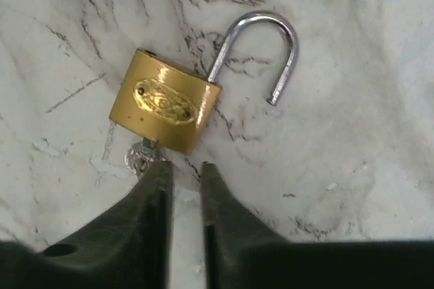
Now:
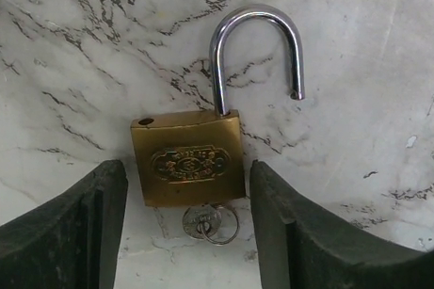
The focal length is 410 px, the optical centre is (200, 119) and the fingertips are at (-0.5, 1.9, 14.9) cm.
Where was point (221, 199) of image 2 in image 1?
[168, 145]
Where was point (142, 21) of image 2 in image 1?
out of view
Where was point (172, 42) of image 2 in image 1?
[205, 8]
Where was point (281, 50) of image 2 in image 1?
[278, 61]
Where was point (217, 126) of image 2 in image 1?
[201, 86]
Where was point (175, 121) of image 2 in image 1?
[172, 65]
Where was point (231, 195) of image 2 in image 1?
[177, 146]
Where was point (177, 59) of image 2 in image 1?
[201, 23]
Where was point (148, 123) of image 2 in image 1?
[151, 54]
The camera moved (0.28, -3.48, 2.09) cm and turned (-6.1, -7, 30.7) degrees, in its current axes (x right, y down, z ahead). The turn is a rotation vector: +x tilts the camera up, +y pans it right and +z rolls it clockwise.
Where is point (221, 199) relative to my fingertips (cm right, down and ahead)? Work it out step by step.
In image 1: (168, 145)
Lens distortion: small
With the camera's turn undone = (168, 145) rotated by (6.1, 7, -30.7) degrees = (222, 103)
Shift in y = 103 - 199 = -96 px
Pixels from centre = 103 - 119 = -16 px
Depth = (focal length · move down - pixels from centre · move ahead) / shift = (410 · (-3.48) - (-16) · 2.09) / (-96) = (-1426.8 - (-33.44)) / (-96) = -1393.36 / (-96) = 14.5 cm
Right of the camera = (x - centre x) · depth / focal length = (221 - 200) · 14.5 / 410 = 0.7 cm
Down from the camera = (y - centre y) · depth / focal length = (199 - 119) · 14.5 / 410 = 2.8 cm
From the fingertips = (right, down, depth) - fingertips = (0.7, 2.8, 14.5) - (-0.5, 1.9, 14.9) = (1.2, 0.9, -0.4) cm
Between the fingers? yes
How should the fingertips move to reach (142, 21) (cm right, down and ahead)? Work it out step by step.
In image 1: out of view, so can't triangulate
Estimated depth ≈ 13.5 cm
Right of the camera = (x - centre x) · depth / focal length = (142 - 200) · 13.5 / 410 = -1.9 cm
Down from the camera = (y - centre y) · depth / focal length = (21 - 119) · 13.5 / 410 = -3.2 cm
From the fingertips = (right, down, depth) - fingertips = (-1.9, -3.2, 13.5) - (-0.5, 1.9, 14.9) = (-1.4, -5.1, -1.4) cm
Between the fingers? no
